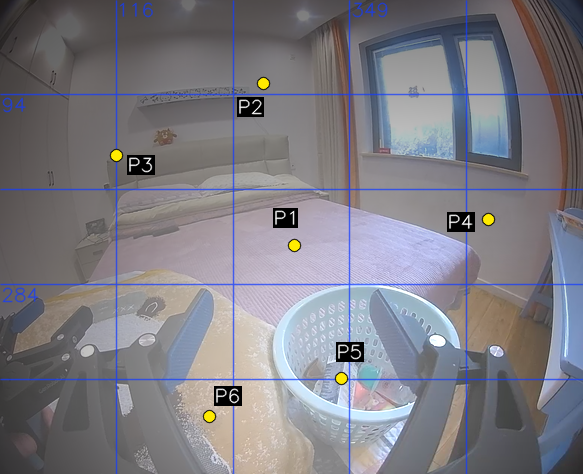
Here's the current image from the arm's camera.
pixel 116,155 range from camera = 1.70 metres
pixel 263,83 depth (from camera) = 2.21 metres
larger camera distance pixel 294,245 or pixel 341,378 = Pixel 294,245
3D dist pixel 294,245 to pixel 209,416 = 0.91 metres
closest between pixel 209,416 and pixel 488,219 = Pixel 209,416
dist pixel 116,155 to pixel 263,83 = 1.77 metres
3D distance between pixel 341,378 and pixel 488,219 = 1.65 metres
